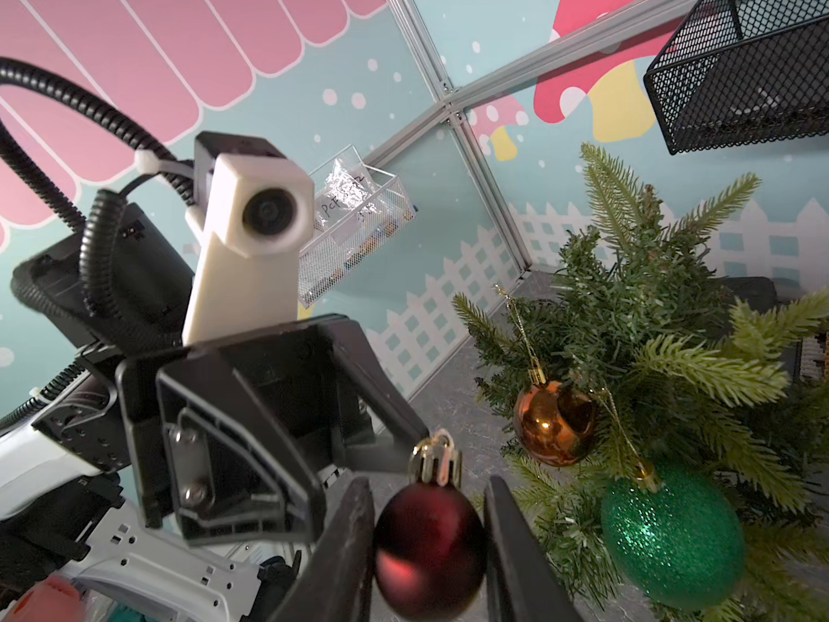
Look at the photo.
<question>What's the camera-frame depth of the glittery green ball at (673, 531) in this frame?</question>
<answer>16cm</answer>
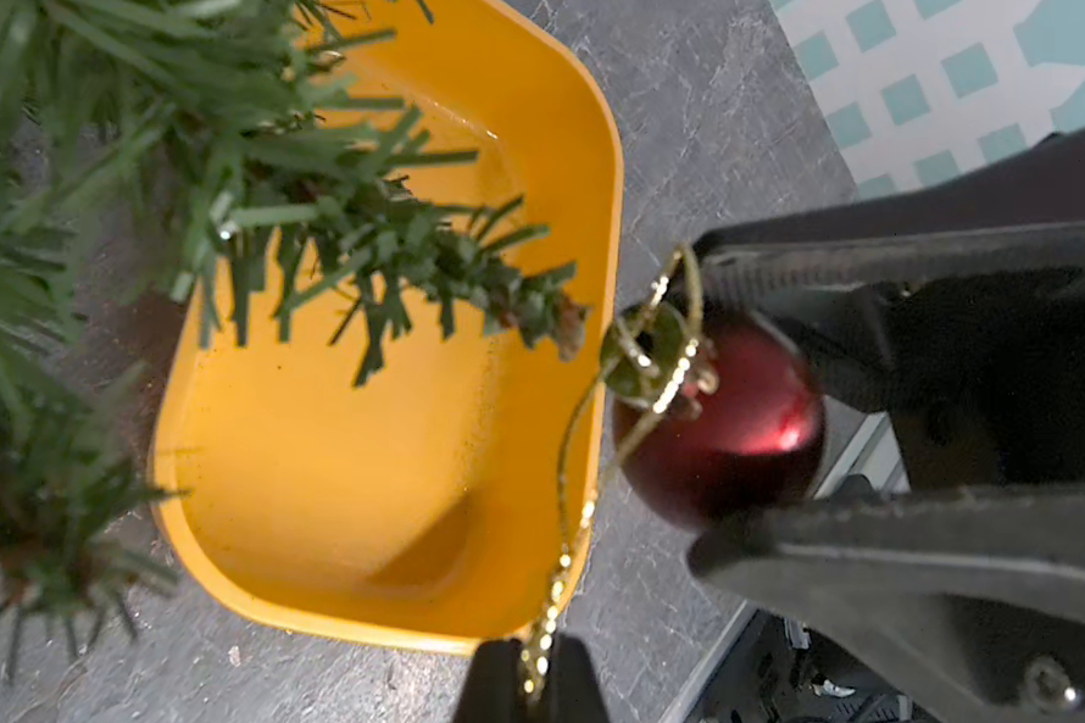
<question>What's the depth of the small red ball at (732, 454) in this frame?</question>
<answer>10cm</answer>
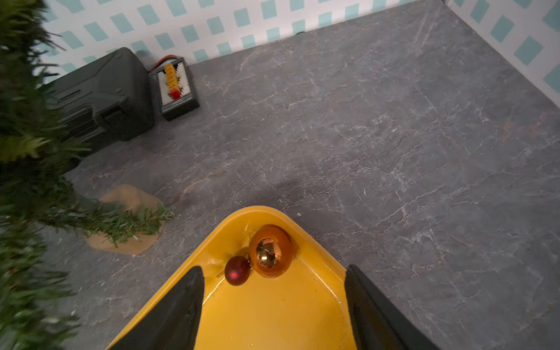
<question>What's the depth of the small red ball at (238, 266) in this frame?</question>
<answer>21cm</answer>
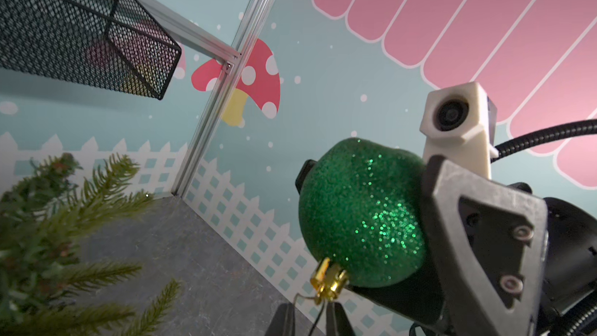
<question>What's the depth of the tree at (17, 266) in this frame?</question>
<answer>9cm</answer>
